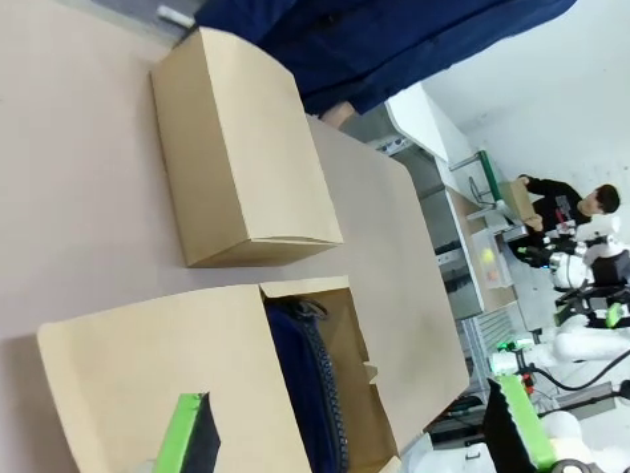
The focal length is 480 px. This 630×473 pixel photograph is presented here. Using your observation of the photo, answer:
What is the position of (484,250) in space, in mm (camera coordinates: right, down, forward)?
(933, 68, 2547)

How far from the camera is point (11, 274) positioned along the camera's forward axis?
31.1 centimetres

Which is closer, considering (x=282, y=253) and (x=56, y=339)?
(x=56, y=339)

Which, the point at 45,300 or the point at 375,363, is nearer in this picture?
the point at 45,300

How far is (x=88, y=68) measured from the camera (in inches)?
17.21

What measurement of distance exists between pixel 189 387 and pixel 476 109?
328.8 cm

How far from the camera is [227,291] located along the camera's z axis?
0.388 m

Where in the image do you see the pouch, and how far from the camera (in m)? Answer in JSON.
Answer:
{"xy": [307, 400], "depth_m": 0.449}

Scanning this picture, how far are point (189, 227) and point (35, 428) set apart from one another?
0.245m

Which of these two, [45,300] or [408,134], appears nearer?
[45,300]

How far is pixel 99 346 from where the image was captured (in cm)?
29.6

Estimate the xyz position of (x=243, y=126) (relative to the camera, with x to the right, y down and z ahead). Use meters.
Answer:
(-0.072, -0.112, 0.479)

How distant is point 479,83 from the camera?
9.559 feet

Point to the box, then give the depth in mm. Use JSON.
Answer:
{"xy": [169, 372], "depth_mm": 321}

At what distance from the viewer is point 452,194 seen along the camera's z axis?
240.9cm

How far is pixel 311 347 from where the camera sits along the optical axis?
1.503 ft

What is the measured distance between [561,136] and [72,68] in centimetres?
331.7

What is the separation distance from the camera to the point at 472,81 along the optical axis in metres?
2.904

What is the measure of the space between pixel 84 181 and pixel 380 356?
54.6 cm
